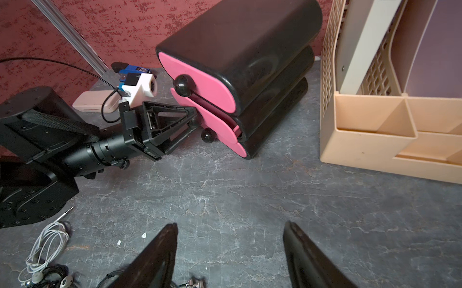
What would you say the width of the black knob located at (x=183, y=82) is (inches)? Answer: approx. 1.1 in
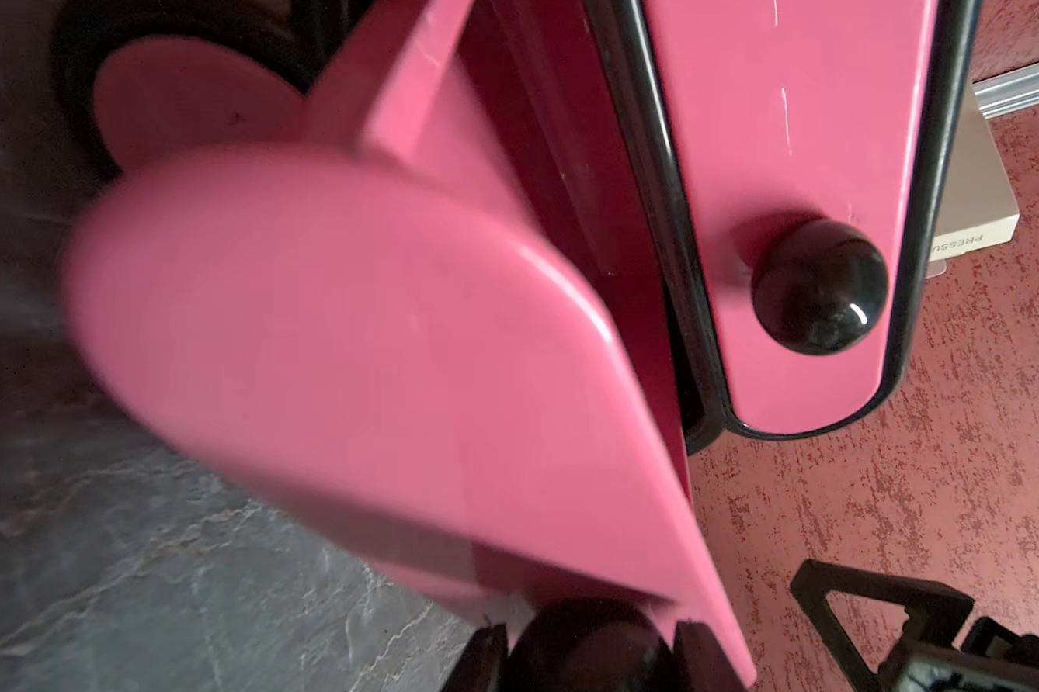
What would you say the width of the round black knob located at (x=822, y=271) is (inches)? Answer: approx. 1.1 in
